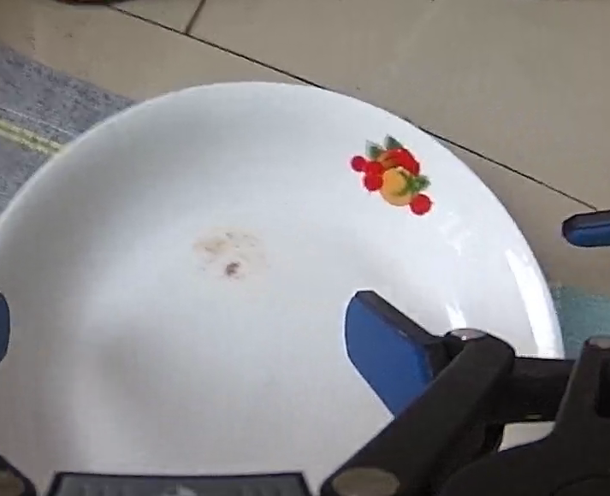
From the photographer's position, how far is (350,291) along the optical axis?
0.21 m

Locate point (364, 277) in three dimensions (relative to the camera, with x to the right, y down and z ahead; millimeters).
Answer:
(20, 10, 217)

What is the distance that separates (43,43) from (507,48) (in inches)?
8.87

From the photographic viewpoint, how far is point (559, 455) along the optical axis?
0.07 metres

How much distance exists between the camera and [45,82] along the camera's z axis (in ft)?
0.74

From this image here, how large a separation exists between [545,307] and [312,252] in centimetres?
8.0

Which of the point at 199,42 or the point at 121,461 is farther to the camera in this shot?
the point at 199,42

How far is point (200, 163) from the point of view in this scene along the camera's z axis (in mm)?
199

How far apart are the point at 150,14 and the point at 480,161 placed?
0.16m

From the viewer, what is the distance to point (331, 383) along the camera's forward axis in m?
0.20

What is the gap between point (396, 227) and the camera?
21.8 cm

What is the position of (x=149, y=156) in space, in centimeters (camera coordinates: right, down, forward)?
(-4.7, -2.8, 19.0)

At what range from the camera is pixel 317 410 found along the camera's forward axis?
0.20 meters

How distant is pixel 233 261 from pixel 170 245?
0.02 metres

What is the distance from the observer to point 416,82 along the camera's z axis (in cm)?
28.0

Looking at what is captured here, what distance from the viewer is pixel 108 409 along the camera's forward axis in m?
0.18

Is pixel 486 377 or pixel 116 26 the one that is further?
pixel 116 26

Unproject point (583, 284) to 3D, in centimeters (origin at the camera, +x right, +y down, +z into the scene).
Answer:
(12.5, 2.0, 26.7)

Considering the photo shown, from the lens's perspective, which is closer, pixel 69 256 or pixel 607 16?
pixel 69 256

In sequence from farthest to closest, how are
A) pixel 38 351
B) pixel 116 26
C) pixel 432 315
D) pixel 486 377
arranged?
pixel 116 26 > pixel 432 315 > pixel 38 351 > pixel 486 377

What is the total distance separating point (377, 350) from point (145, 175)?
3.81 inches

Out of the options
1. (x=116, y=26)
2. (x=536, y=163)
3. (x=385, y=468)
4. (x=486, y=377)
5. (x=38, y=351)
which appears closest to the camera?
(x=385, y=468)

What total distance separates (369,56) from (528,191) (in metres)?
0.09
